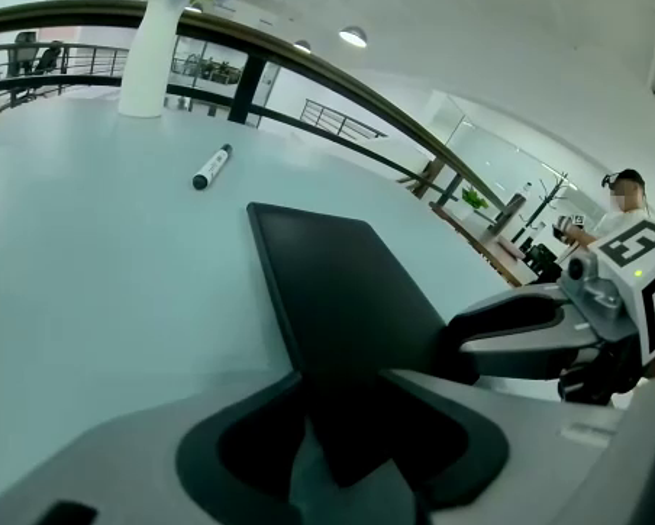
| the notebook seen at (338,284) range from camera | 145 mm |
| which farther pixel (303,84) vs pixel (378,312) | pixel (303,84) |
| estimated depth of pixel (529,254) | 3939 mm |
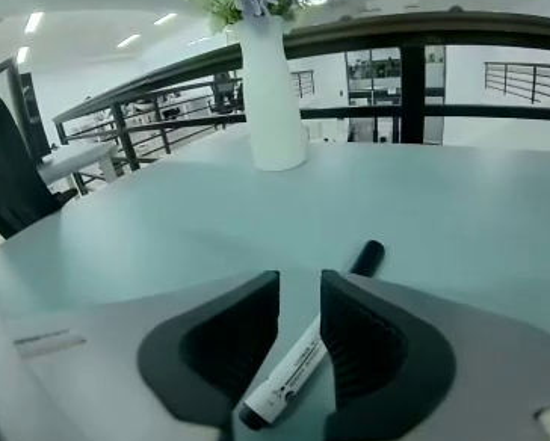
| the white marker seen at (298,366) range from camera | 118 mm |
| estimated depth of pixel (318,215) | 249 mm |
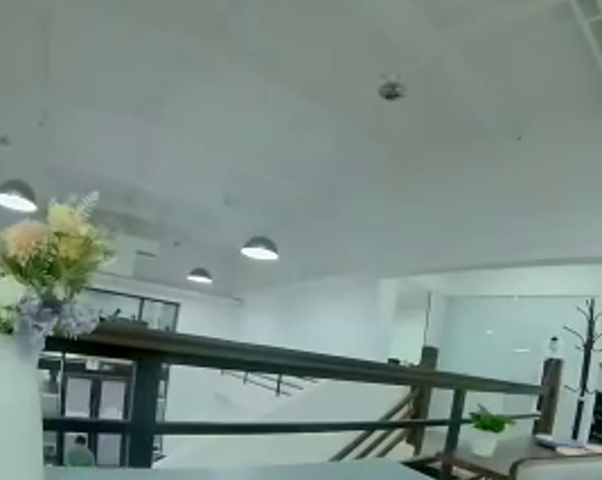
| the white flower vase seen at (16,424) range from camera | 351 mm |
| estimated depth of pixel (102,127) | 4042 mm |
